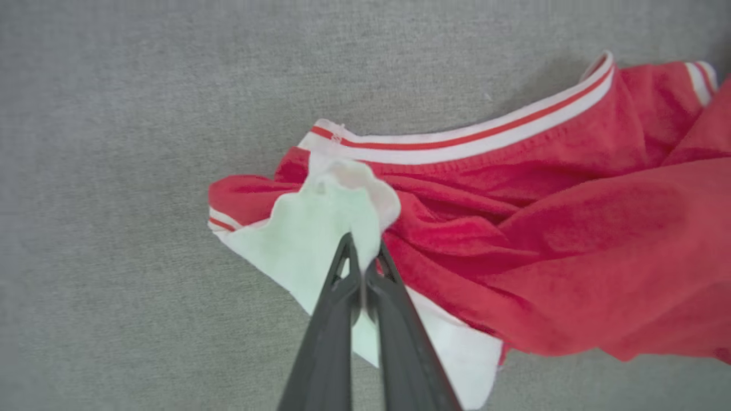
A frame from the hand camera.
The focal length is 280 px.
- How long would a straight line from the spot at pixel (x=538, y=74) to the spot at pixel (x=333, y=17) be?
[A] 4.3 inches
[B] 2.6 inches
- [A]
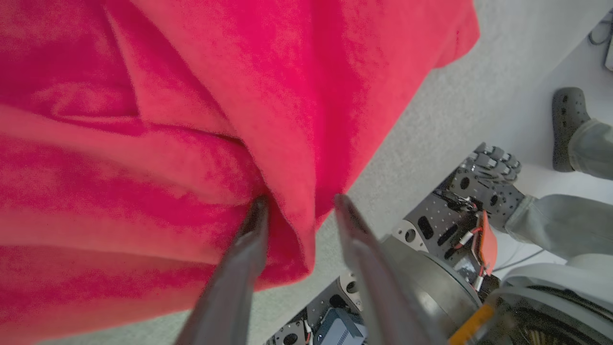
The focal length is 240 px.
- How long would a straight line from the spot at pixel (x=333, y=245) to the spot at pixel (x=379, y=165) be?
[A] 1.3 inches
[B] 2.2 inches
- [B]
